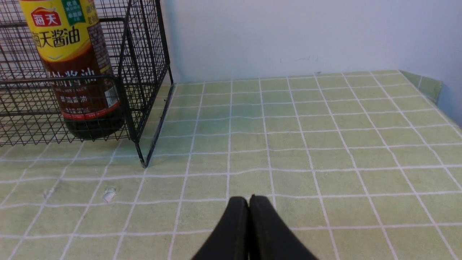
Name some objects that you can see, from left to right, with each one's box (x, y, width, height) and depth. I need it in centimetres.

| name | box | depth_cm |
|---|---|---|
| black wire rack | [0, 0, 174, 167] | 40.1 |
| soy sauce bottle | [19, 0, 106, 139] | 30.8 |

